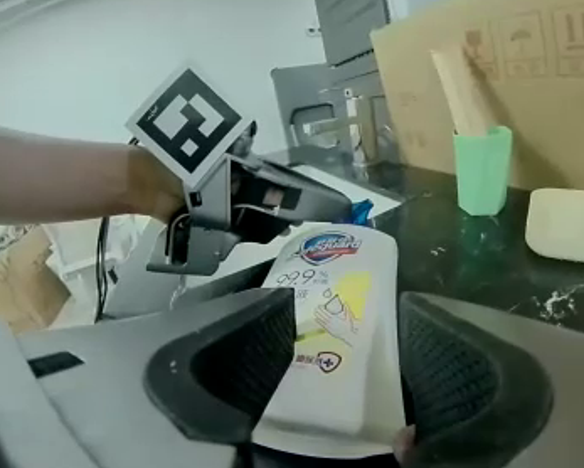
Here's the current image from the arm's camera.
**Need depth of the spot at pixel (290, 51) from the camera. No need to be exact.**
Approx. 2.12 m.

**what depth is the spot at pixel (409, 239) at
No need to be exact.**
Approx. 0.25 m.

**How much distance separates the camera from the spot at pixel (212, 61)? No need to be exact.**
Approx. 1.99 m.

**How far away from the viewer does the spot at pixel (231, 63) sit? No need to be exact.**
Approx. 2.04 m.

